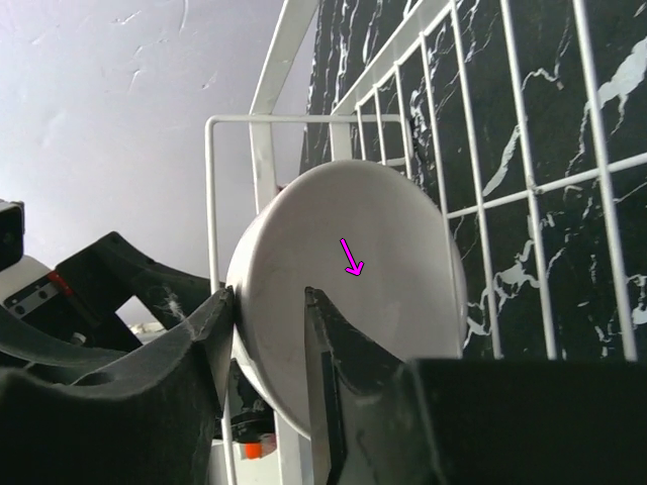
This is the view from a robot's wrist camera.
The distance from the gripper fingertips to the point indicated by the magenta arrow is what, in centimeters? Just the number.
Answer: 5.4
